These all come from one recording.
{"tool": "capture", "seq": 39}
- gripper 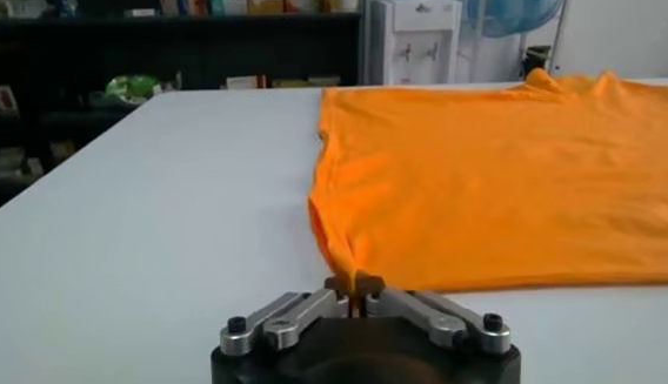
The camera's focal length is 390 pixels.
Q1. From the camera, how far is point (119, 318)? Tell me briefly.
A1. Approximately 0.211 meters.

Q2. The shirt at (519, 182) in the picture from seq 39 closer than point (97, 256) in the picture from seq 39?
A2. No

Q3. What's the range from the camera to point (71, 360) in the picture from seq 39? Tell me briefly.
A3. Roughly 0.187 meters from the viewpoint.

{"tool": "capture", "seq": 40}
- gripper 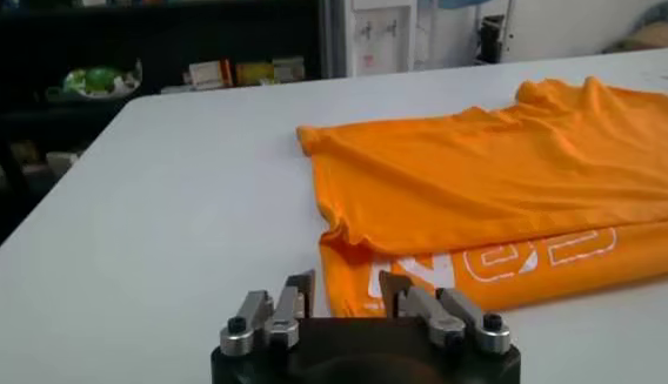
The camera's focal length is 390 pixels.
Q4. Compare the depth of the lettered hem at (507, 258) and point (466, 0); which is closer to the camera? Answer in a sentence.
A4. The lettered hem at (507, 258) is nearer.

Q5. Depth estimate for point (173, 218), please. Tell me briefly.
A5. 0.355 meters, roughly.

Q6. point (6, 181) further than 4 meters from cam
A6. No

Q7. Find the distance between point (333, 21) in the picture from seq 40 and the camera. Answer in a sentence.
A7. I'd say 1.640 meters.

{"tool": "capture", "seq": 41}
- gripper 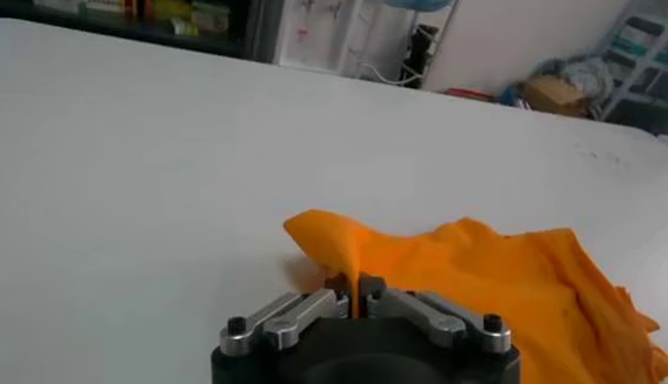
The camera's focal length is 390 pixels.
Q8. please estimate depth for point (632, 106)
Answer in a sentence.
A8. It's roughly 2.440 meters from the lens.

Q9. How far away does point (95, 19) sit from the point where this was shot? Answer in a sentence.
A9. The camera is 1.327 meters from point (95, 19).

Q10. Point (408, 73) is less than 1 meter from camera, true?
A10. No

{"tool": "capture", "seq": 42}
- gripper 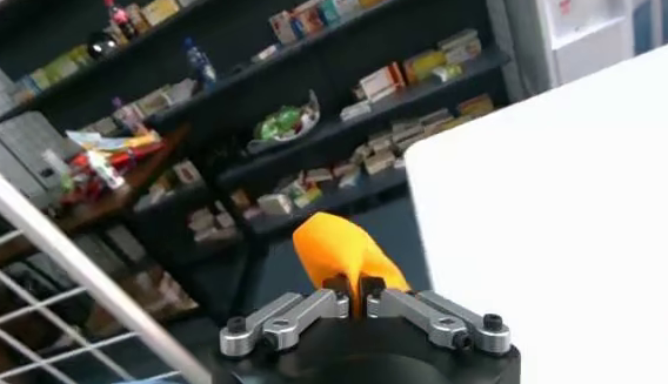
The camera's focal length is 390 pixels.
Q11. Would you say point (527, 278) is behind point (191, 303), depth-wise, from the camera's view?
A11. No

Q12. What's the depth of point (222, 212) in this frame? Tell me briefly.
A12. Looks like 2.138 meters.

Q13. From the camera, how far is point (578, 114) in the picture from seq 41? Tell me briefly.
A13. Roughly 2.275 meters.

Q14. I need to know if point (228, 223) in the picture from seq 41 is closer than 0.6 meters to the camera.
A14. Yes

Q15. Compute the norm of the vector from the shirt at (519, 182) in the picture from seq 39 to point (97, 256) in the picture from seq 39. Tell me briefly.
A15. Around 0.333 meters.

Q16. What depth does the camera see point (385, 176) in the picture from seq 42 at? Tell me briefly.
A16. About 1.850 meters.

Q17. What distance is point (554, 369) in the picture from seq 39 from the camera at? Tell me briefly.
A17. Somewhere near 0.177 meters.

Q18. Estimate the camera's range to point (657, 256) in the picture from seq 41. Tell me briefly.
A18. Somewhere near 0.440 meters.

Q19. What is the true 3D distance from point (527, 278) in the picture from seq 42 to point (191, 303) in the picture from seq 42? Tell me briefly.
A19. approx 1.761 meters

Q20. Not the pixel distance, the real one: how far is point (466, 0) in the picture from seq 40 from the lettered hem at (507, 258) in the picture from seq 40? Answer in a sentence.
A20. It comes to 1.533 meters.

